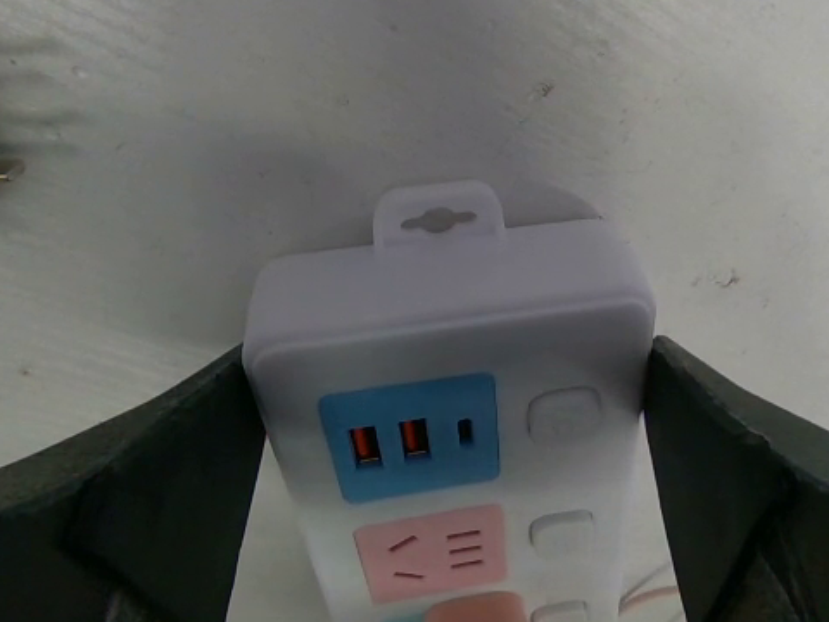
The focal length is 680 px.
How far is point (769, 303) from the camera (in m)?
0.179
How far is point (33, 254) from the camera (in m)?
0.132
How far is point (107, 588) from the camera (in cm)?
8.0
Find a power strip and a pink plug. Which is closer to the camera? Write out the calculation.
Power strip: pixel (446, 372), depth ≈ 12.3 cm
Pink plug: pixel (493, 617), depth ≈ 16.4 cm
Comparison: 12.3 < 16.4
Closer: power strip
